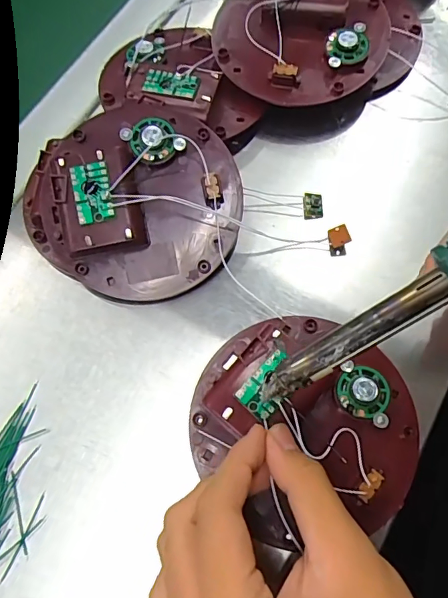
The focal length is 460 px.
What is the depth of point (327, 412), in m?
0.230
